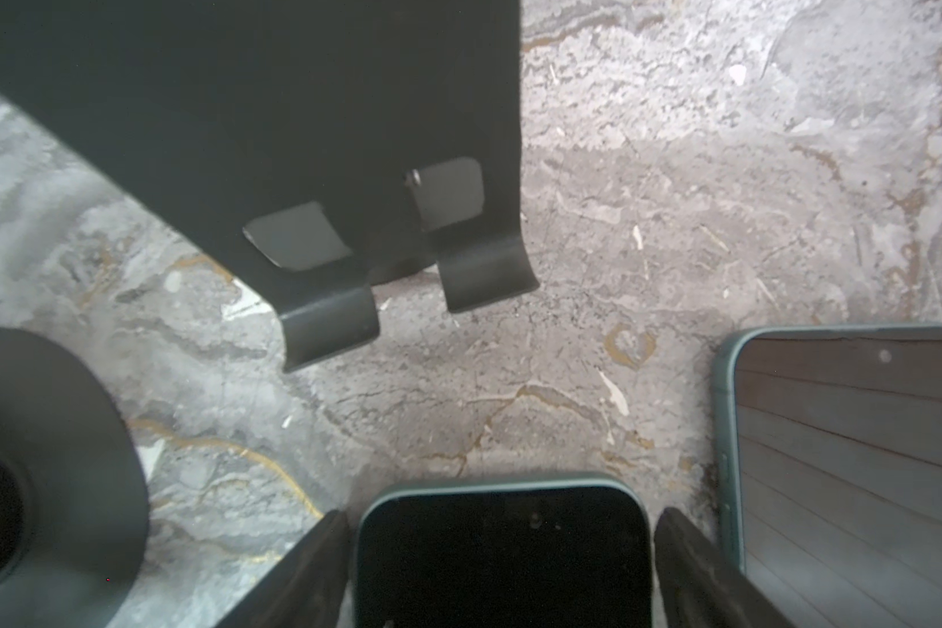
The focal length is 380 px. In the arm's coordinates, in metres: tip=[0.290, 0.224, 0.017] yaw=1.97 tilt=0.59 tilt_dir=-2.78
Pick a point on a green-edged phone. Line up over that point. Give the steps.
Green-edged phone: at (503, 593)
Going straight down, the gripper lands at: (496, 530)
Offset right in the image ≈ 0.002 m
Offset up in the image ≈ -0.014 m
Image right, in the arm's axes = (cos(yaw), sin(yaw)) = (cos(1.97), sin(1.97)) = (-0.389, 0.921)
Image up, in the arm's axes = (-sin(yaw), cos(yaw)) = (-0.921, -0.389)
Move = offset right × image right + offset up × image up = 0.002 × (-0.389, 0.921) + (-0.014) × (-0.921, -0.389) = (0.012, 0.007) m
Target = tip + move = (0.290, 0.224) + (0.012, 0.007) = (0.302, 0.231) m
Length of the move = √(0.012² + 0.007²) = 0.014 m
Already lined up (within 0.02 m)? 0.014 < 0.02, so yes
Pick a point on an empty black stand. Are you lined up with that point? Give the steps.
Empty black stand: at (311, 124)
Going straight down, the gripper lands at: (496, 530)
Offset right in the image ≈ -0.028 m
Offset up in the image ≈ 0.070 m
Image right, in the arm's axes = (cos(yaw), sin(yaw)) = (cos(1.97), sin(1.97)) = (-0.389, 0.921)
Image up, in the arm's axes = (-sin(yaw), cos(yaw)) = (-0.921, -0.389)
Move = offset right × image right + offset up × image up = -0.028 × (-0.389, 0.921) + 0.070 × (-0.921, -0.389) = (-0.054, -0.053) m
Target = tip + move = (0.290, 0.224) + (-0.054, -0.053) = (0.236, 0.171) m
Length of the move = √((-0.054)² + (-0.053)²) = 0.076 m
Lined up (within 0.02 m)? 0.076 ≥ 0.02, so no
